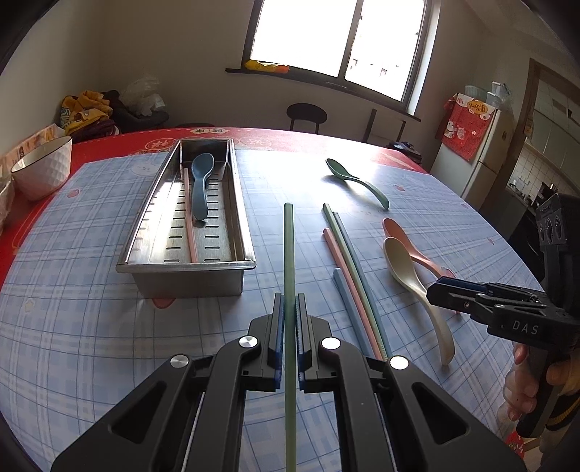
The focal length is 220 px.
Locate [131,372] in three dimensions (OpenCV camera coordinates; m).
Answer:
(-0.102, 0.085, 0.100)

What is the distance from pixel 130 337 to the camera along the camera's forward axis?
11.8 cm

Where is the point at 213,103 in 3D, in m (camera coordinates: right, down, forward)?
(-0.418, -0.775, 1.031)

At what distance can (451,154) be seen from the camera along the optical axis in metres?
1.433

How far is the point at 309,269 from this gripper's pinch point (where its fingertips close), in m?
0.077

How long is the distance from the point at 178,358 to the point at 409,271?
221 millimetres

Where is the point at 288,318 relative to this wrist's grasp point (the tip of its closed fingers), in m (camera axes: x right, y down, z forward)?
(0.000, 0.003, -0.024)

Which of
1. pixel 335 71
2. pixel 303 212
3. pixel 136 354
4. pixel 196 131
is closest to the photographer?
pixel 136 354

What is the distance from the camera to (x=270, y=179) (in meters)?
0.330

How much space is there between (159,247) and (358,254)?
0.670 feet

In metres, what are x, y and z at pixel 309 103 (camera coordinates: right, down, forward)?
(0.130, -0.860, 1.202)

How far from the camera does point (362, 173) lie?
0.440 m

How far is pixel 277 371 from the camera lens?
0.228 ft

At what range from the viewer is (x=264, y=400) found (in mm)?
111

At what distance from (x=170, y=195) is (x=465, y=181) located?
1.978m

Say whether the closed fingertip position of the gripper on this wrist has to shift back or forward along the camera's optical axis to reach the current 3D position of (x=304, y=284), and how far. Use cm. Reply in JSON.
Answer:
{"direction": "forward", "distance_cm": 5.9}

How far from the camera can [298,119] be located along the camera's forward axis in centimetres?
119.1

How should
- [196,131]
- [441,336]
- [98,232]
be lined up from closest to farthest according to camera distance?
[441,336] → [98,232] → [196,131]

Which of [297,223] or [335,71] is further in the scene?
[335,71]

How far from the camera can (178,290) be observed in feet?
0.480

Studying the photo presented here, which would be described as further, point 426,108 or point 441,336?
point 426,108

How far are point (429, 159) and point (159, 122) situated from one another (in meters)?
2.219

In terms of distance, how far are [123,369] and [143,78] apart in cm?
116.8

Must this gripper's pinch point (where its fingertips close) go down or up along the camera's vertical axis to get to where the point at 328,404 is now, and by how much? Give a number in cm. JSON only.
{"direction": "down", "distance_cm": 6.9}

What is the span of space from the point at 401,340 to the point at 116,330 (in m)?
0.225

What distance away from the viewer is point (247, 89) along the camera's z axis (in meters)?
1.037
